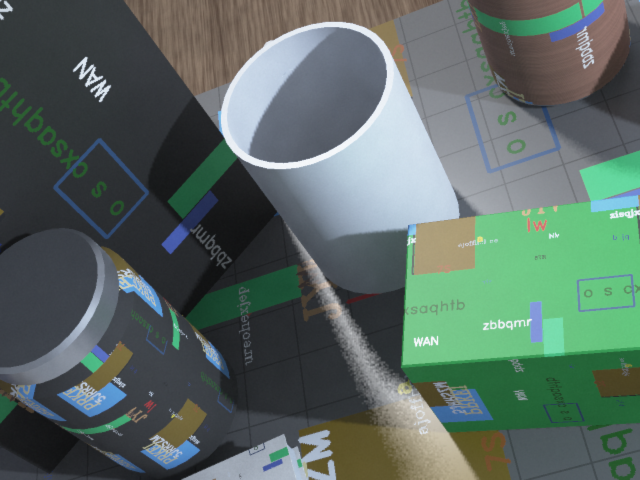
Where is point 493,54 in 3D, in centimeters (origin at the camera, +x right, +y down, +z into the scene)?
(8.8, -9.4, 49.2)

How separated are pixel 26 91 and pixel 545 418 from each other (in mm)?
255

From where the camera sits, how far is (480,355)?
14.46 inches

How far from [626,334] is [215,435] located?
0.205m

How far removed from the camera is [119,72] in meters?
0.424

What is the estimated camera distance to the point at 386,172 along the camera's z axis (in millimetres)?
419

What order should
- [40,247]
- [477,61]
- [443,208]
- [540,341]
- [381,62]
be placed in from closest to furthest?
[540,341], [40,247], [381,62], [443,208], [477,61]

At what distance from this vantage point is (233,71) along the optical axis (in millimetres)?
1821

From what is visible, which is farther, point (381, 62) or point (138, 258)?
point (138, 258)

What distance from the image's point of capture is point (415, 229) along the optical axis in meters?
0.409

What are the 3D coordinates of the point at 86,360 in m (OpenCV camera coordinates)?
(-0.094, 0.048, 0.387)

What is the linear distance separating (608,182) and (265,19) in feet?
4.828

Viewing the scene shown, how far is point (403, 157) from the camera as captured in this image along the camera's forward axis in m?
0.424

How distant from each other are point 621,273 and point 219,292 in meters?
0.233

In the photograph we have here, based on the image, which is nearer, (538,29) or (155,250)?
(538,29)

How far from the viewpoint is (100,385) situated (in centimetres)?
39.4

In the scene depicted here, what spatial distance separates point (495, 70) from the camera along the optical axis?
506mm
